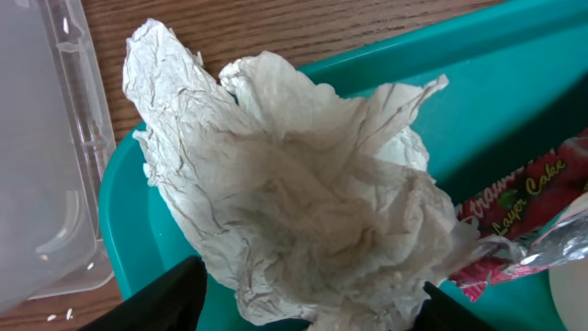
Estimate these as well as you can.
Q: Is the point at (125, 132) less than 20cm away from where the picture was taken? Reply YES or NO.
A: YES
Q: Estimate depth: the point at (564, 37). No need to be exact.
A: 12cm
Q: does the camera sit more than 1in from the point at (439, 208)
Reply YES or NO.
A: YES
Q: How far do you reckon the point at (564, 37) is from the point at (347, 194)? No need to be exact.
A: 11cm
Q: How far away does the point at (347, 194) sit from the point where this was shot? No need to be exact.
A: 9cm
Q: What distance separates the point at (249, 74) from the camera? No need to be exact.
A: 10cm
